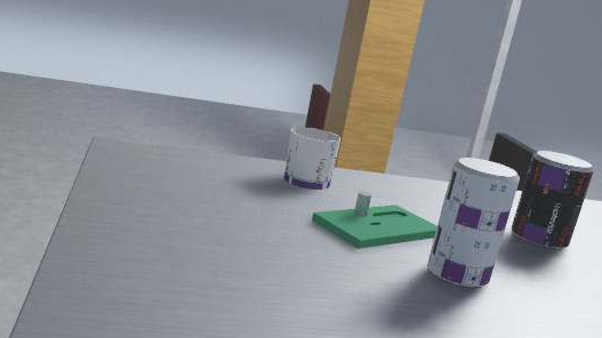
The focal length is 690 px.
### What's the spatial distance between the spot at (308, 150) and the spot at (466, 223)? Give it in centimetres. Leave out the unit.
28.9

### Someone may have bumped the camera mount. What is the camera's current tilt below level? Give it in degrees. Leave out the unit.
16

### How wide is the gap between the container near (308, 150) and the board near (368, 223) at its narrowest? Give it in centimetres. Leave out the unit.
9.2

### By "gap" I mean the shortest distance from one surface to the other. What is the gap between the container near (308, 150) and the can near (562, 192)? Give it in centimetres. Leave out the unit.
24.5

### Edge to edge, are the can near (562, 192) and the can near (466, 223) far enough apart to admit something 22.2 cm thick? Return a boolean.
false

